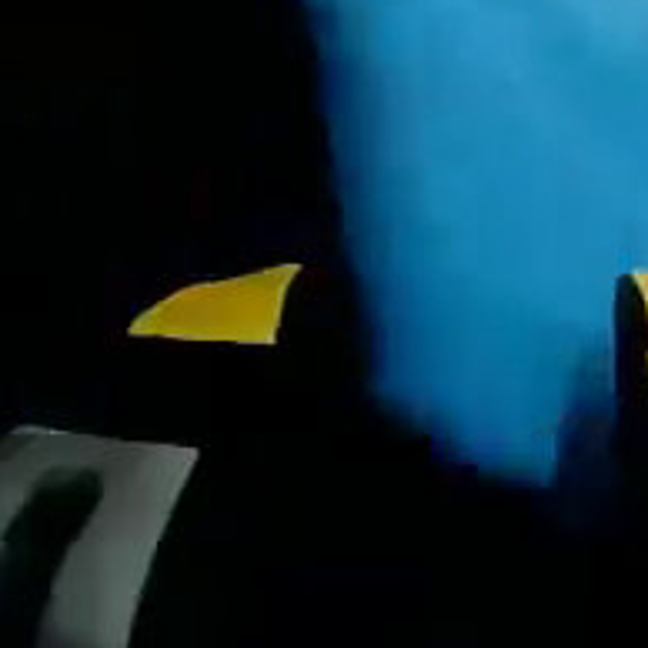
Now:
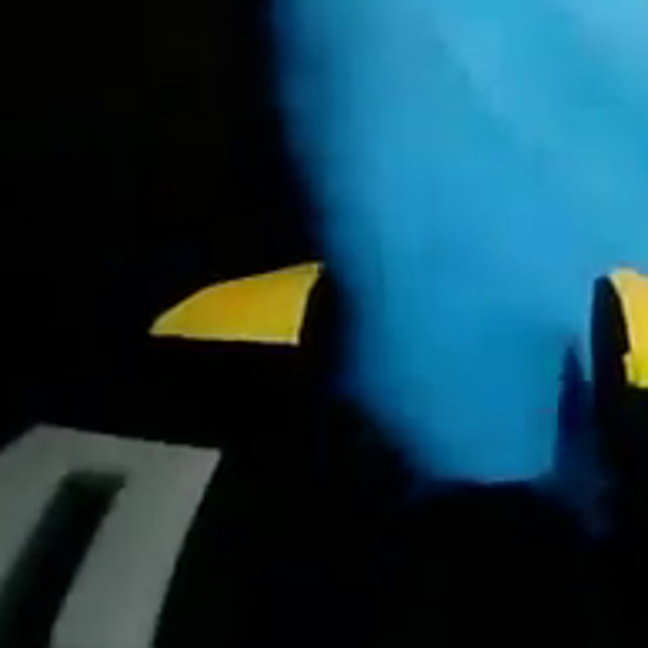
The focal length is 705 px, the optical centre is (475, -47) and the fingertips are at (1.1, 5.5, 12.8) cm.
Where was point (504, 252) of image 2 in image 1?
[521, 250]
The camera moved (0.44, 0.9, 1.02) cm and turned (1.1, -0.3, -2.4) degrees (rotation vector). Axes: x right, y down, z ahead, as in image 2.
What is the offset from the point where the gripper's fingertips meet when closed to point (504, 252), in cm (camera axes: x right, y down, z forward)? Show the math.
Same point in image 1: (521, 250)
Lens distortion: too large to triangulate
Depth by eye ≈ 11.9 cm
Right of the camera ≈ 0.5 cm
Down from the camera ≈ 5.4 cm
Offset = (right, down, depth) - fingertips = (0.5, 5.4, 11.9) - (1.1, 5.5, 12.8) = (-0.6, -0.1, -0.9) cm
Between the fingers? yes
